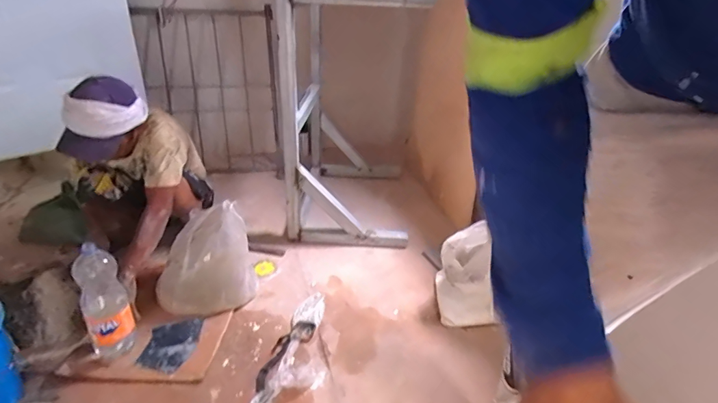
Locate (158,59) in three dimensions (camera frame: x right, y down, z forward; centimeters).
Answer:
(-108.0, -76.3, 210.6)

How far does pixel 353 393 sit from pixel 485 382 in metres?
0.361

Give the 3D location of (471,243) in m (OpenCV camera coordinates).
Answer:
(0.366, 0.138, 1.277)

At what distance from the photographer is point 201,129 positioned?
222.5 centimetres

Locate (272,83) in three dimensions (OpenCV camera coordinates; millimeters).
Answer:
(-480, -655, 2179)

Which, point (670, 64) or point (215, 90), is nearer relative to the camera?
point (670, 64)

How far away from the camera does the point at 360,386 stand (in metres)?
1.069

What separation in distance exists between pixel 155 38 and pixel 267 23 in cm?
58.9

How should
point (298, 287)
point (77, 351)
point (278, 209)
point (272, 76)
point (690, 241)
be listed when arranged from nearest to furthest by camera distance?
1. point (690, 241)
2. point (77, 351)
3. point (298, 287)
4. point (278, 209)
5. point (272, 76)

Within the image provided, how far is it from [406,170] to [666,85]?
70.50 inches

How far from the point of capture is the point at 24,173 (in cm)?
187.2

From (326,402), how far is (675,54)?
3.331 ft

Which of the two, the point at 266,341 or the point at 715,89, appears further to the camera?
the point at 266,341

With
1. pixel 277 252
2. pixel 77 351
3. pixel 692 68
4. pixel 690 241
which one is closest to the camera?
pixel 692 68

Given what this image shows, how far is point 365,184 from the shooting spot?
2.160 meters

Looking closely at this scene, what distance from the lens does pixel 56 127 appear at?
2.203m

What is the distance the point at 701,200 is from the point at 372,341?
38.40 inches

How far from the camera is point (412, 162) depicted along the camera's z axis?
7.190 feet

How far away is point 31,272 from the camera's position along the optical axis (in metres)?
1.474

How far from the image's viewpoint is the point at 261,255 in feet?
5.050

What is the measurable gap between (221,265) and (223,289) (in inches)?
3.20

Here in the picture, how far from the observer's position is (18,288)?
1.330m

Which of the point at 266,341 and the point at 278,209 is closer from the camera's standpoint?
the point at 266,341
